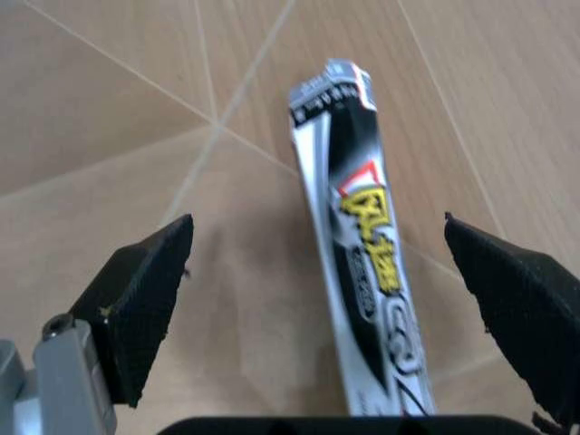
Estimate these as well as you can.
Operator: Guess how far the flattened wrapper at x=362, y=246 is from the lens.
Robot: 12.7 cm
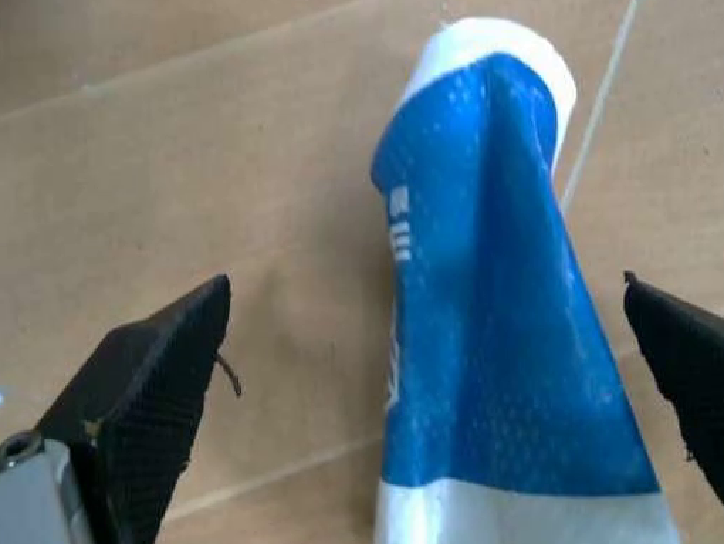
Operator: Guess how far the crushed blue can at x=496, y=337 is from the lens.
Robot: 11.1 cm
